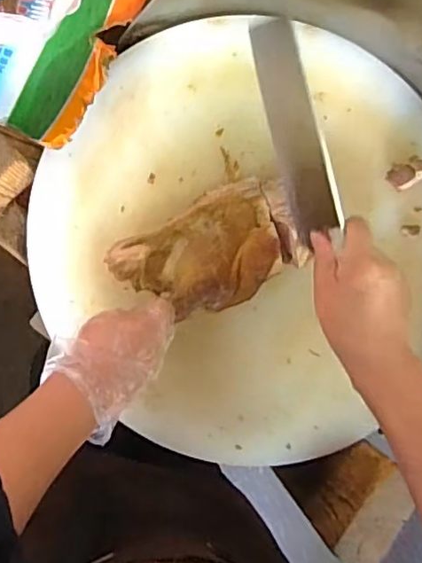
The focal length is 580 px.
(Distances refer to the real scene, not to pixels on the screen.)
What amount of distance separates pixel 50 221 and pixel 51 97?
0.127m

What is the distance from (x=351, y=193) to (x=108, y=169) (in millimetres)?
265

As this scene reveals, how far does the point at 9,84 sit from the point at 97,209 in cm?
15.6

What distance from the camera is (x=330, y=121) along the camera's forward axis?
0.640 m

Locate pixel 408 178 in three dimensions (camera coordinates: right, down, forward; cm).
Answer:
(21.1, -11.2, 63.8)

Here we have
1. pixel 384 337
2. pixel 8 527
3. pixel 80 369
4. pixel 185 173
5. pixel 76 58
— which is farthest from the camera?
pixel 185 173

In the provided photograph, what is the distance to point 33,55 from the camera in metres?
0.560

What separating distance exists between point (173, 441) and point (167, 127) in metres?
0.330

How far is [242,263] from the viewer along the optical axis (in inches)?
23.71

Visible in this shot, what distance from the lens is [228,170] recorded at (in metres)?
0.638

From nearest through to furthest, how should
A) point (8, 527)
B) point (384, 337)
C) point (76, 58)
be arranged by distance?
point (8, 527), point (384, 337), point (76, 58)

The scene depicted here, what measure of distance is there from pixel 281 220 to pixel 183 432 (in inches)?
9.39

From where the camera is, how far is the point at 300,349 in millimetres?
644

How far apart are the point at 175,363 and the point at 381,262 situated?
0.848 ft

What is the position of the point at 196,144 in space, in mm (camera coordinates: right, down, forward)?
(-16, -150, 631)

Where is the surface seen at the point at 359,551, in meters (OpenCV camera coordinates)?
(0.135, 0.246, 0.584)

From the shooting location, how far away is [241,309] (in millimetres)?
641

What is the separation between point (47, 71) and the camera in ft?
1.856

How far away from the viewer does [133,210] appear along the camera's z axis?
62.1 centimetres

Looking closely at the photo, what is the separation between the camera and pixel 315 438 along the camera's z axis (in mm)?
642

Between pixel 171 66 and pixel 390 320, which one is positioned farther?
pixel 171 66

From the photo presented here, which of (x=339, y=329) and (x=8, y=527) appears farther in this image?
(x=339, y=329)
